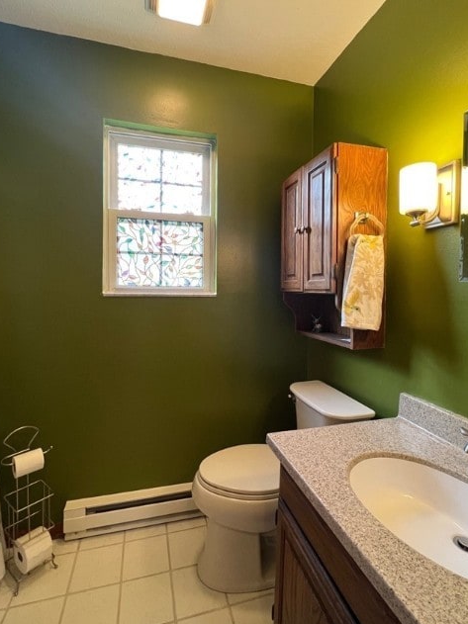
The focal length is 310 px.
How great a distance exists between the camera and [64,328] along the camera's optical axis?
1543 millimetres

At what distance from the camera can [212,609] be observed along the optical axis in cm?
129

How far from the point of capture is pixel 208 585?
1378 mm

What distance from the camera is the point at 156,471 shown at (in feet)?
5.70

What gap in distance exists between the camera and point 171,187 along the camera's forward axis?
175 centimetres

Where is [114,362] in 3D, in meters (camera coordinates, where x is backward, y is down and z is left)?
(-1.62, 0.26, 0.64)

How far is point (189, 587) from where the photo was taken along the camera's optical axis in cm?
137

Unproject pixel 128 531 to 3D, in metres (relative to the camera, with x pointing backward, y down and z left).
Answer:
(-1.68, 1.17, 0.57)

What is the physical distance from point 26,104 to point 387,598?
2140 millimetres

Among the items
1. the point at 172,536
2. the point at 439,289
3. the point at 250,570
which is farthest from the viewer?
the point at 172,536

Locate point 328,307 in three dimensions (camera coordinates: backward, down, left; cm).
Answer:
(-175, -3, -53)

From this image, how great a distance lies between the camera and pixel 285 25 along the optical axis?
139 cm

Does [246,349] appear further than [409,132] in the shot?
Yes

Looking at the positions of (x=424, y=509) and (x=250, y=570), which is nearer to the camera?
(x=424, y=509)

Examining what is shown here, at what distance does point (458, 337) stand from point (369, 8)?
1442mm

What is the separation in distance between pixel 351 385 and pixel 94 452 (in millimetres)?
1375

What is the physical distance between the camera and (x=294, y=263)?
161 cm

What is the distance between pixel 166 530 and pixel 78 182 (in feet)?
6.17

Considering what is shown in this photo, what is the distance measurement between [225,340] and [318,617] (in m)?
1.18

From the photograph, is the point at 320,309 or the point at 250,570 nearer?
the point at 250,570

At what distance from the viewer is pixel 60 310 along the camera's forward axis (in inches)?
60.2

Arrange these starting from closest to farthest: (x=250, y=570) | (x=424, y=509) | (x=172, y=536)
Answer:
(x=424, y=509)
(x=250, y=570)
(x=172, y=536)

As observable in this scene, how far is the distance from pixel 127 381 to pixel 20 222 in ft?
3.11
